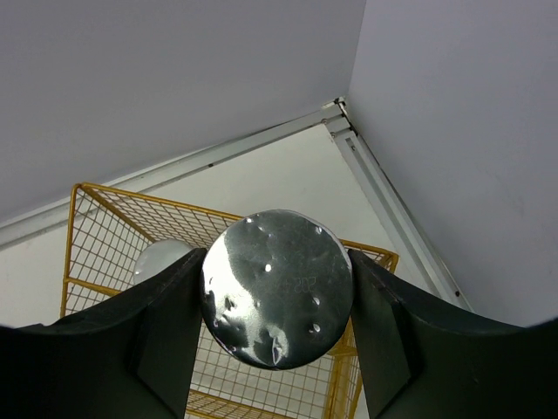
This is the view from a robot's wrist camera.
What would you say the width of the silver lid near column 277, row 291 is?

~5.2 cm

